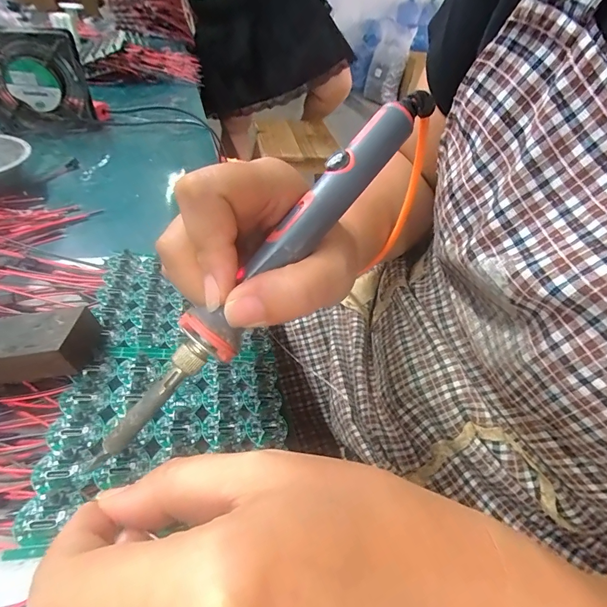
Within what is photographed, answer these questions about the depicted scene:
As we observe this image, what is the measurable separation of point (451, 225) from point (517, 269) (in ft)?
0.19

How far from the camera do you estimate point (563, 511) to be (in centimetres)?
23.5

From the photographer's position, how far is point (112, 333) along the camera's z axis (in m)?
0.22

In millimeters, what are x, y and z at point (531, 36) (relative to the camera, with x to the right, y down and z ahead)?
(108, -126, 177)

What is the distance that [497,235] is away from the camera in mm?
189

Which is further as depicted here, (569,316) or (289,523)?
(569,316)

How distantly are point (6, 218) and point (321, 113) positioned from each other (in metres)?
1.22

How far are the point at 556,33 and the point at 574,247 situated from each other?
9.8 centimetres

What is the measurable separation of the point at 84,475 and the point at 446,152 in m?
0.26

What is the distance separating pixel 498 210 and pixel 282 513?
171 millimetres

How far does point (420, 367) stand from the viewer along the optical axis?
11.34 inches

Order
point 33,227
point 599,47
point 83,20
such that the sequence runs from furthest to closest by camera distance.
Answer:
1. point 83,20
2. point 33,227
3. point 599,47

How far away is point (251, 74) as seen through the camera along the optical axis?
4.207 feet

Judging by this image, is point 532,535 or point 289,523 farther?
point 532,535

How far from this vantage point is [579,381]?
16.0 cm

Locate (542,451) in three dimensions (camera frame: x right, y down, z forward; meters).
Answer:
(0.148, 0.092, 0.232)

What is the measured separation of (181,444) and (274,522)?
0.10 m

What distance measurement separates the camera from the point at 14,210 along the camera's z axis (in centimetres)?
36.3

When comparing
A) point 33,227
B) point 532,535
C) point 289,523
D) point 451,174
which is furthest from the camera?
point 33,227

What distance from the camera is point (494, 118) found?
19.3cm

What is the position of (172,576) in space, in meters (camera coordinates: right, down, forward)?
(-0.027, 0.056, 0.077)

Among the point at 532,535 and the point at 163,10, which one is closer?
the point at 532,535

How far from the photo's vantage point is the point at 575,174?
168 mm
